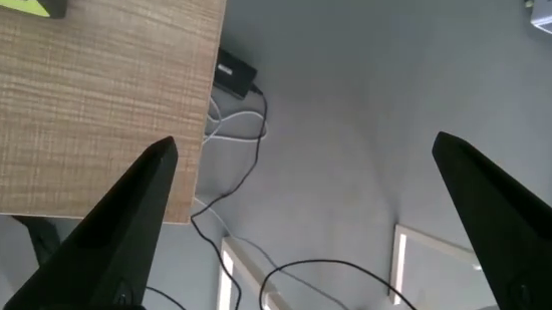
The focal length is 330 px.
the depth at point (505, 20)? about 145.5 cm
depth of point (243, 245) about 104.3 cm
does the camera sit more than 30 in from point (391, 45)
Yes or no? yes
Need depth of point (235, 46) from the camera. about 97.2 cm
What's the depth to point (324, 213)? about 116.4 cm
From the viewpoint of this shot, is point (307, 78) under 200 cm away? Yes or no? yes
